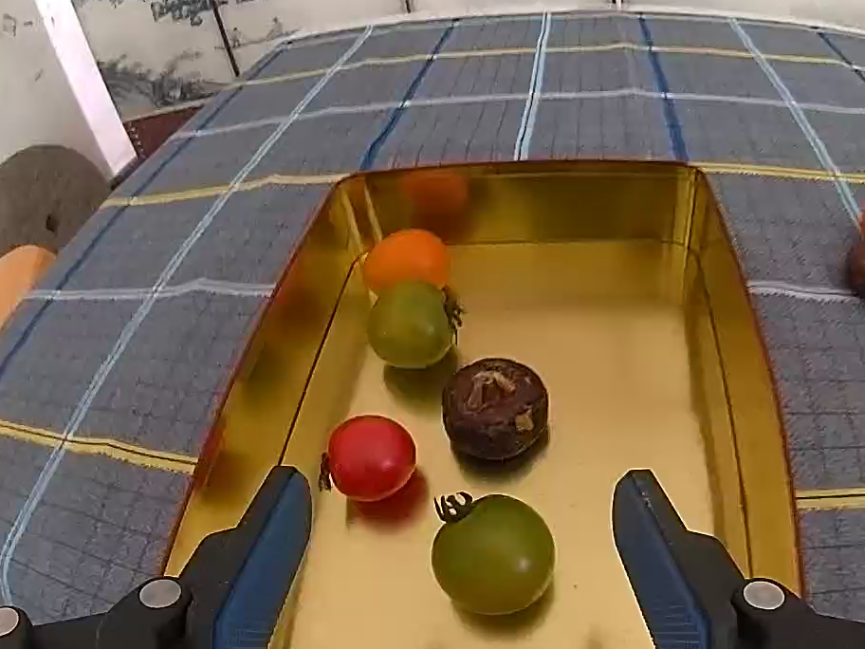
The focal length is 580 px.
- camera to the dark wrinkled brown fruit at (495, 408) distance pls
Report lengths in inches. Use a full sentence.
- The distance between the lens and the dark wrinkled brown fruit at (495, 408) is 7.8 inches.
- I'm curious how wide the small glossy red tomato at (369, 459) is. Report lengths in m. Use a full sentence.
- The small glossy red tomato at (369, 459) has a width of 0.030 meters.
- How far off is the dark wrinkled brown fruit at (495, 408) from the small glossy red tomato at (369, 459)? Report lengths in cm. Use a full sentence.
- The dark wrinkled brown fruit at (495, 408) lies at a distance from the small glossy red tomato at (369, 459) of about 4.6 centimeters.
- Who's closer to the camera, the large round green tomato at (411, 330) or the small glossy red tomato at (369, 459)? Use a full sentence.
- From the camera's viewpoint, the closer of the large round green tomato at (411, 330) and the small glossy red tomato at (369, 459) is the small glossy red tomato.
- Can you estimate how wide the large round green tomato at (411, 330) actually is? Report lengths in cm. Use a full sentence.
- The large round green tomato at (411, 330) is approximately 3.4 centimeters in width.
